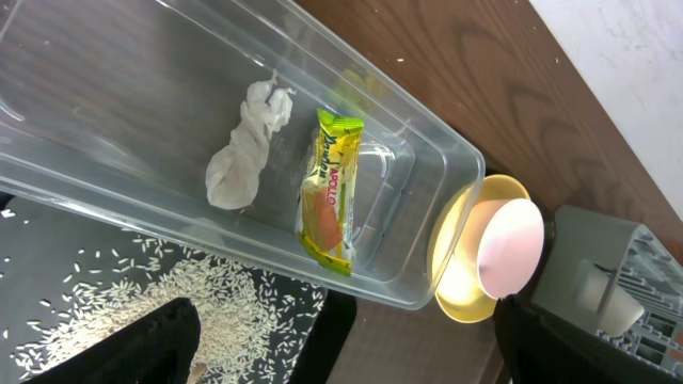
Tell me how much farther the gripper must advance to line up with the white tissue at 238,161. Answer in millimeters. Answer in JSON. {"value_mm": 161}
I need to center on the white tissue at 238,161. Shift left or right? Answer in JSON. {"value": "left"}
